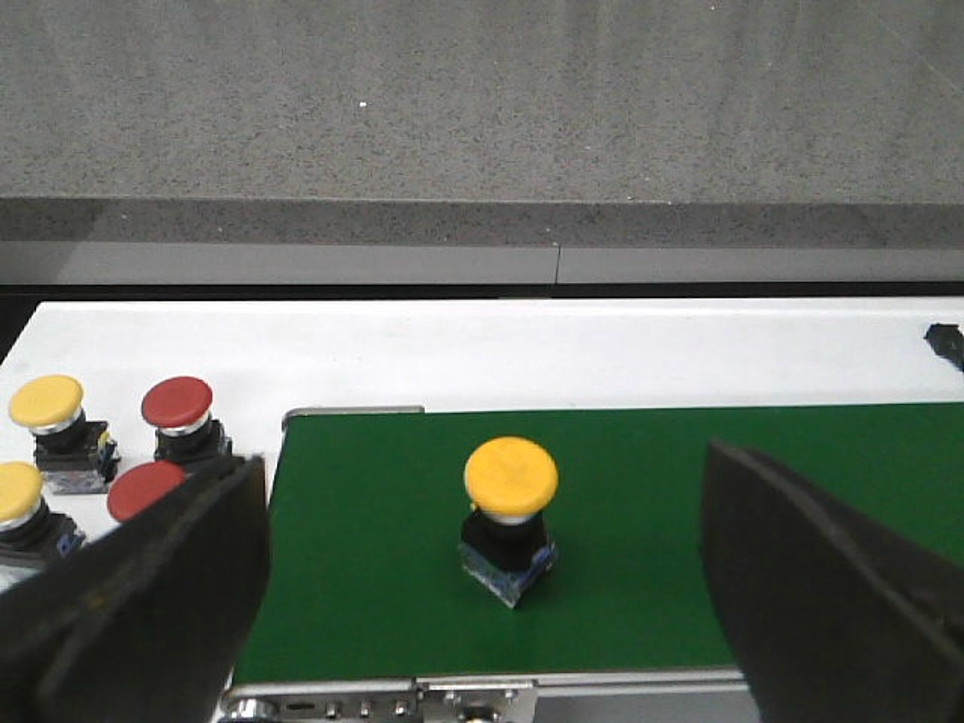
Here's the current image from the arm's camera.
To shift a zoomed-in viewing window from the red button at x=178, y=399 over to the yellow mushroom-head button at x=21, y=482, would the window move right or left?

left

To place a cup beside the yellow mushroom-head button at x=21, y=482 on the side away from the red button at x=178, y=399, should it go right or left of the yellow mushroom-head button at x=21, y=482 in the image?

left

